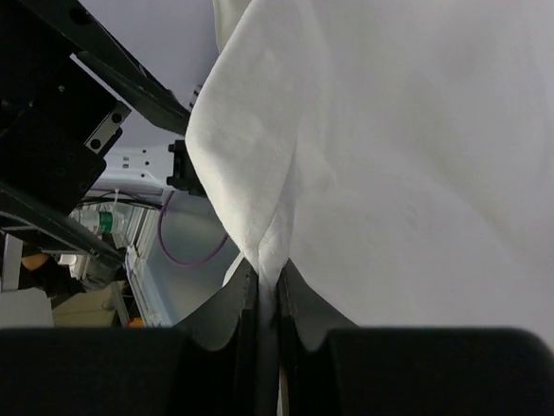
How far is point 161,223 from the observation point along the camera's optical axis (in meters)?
0.903

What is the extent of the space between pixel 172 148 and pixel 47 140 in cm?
32.8

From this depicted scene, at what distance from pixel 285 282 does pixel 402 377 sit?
7.8 centimetres

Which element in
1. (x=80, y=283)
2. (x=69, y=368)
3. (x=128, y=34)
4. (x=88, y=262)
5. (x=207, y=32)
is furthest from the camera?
(x=80, y=283)

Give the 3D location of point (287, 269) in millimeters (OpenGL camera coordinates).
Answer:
(3, -20, -119)

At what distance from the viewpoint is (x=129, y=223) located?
107.5cm

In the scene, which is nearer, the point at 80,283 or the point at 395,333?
the point at 395,333

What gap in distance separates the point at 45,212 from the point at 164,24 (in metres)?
0.652

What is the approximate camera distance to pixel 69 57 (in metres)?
0.197

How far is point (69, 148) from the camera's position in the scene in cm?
20.1

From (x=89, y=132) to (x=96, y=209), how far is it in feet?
3.104

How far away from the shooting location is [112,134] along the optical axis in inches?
8.59

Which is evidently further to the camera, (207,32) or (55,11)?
(207,32)

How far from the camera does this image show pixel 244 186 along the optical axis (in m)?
0.125

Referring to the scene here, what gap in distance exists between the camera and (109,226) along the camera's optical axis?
3.544 feet

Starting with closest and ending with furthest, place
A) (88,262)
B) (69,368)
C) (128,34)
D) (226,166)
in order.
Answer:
(69,368) → (226,166) → (128,34) → (88,262)

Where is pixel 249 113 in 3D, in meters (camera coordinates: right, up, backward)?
(-0.010, 0.034, -0.133)

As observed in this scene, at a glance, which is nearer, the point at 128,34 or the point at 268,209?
the point at 268,209

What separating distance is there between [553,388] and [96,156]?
22.4cm

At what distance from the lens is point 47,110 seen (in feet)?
0.639

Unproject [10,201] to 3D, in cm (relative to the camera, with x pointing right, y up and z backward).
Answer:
(-11.9, 0.3, -16.2)

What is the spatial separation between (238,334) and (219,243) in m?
0.641

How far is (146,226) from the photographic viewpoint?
97.7 cm
